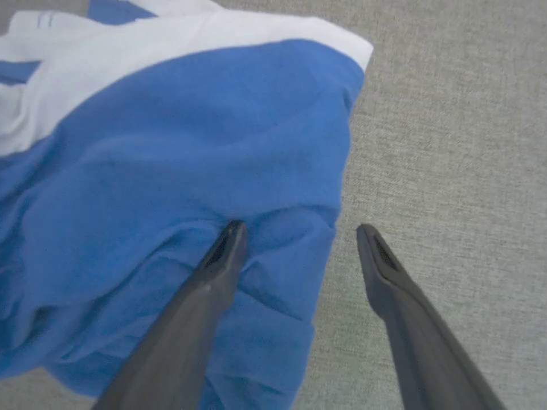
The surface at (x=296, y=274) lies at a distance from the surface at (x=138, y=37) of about 4.6 inches.
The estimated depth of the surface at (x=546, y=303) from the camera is 4.6 inches.
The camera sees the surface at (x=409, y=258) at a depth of 4.7 inches.
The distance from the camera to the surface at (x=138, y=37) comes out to 4.7 inches.
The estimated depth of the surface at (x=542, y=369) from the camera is 4.6 inches.
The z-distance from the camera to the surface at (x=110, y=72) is 4.6 inches.
